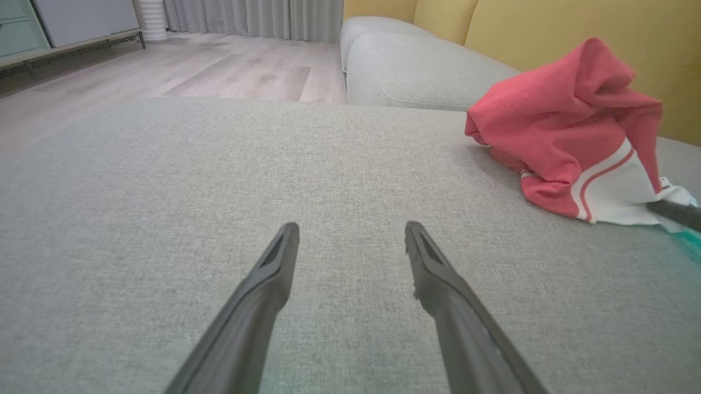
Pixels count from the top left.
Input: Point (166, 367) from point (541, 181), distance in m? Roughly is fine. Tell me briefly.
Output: Measured point to point, point (166, 367) and point (541, 181) are 0.27 m apart.
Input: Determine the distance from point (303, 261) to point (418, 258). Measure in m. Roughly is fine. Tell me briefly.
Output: The vector from point (303, 261) to point (418, 258) has a length of 0.09 m.
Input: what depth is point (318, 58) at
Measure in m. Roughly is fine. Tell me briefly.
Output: Seen from the camera, point (318, 58) lies at a depth of 2.43 m.
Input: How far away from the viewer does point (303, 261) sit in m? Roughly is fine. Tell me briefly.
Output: From where the picture was taken, point (303, 261) is about 0.16 m away.
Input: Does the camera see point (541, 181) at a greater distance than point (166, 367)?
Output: Yes.
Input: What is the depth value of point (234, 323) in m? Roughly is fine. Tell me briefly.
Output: The camera is separated from point (234, 323) by 0.07 m.
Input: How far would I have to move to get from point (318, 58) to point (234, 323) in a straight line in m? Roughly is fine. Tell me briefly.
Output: The 3D distance between point (318, 58) and point (234, 323) comes to 2.76 m.
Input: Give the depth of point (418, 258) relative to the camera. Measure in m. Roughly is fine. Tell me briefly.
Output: From the viewpoint of this photo, point (418, 258) is 0.09 m away.
